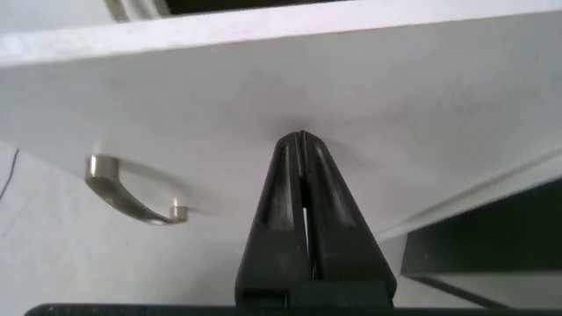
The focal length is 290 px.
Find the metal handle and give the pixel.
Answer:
[116, 193]

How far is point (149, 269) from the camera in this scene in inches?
36.88

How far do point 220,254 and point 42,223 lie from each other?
642 millimetres

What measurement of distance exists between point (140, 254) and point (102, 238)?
15.0 cm

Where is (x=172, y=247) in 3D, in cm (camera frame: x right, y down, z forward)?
(-35.6, 30.0, 95.6)

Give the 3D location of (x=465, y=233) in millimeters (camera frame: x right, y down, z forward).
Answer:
(382, 158, 584)

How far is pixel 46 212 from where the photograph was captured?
1005mm

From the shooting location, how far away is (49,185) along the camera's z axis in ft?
3.400

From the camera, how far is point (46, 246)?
3.174 feet

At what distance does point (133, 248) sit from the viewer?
96.1cm

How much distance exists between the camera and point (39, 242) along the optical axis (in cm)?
97.2

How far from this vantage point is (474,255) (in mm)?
537

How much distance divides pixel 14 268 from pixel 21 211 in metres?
0.188

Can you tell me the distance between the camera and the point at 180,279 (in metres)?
0.922

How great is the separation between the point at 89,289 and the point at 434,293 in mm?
1075

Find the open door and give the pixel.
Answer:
[421, 96]
